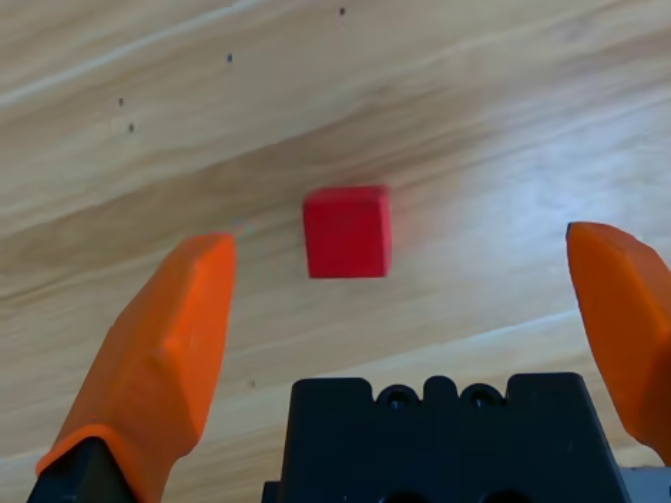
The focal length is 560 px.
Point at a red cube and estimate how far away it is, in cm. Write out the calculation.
Location: (345, 220)
Endpoints: (305, 234), (389, 231)
Apparent size = √((389 − 305)² + (234 − 231)²) = 84 px
True size ≈ 4.2 cm
Distance from the camera = focal length × true size ÷ apparent size = 560 × 4.2 ÷ 84 = 28.0 cm
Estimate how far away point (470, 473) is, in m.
0.067
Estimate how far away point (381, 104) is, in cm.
30.4
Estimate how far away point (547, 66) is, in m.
0.290
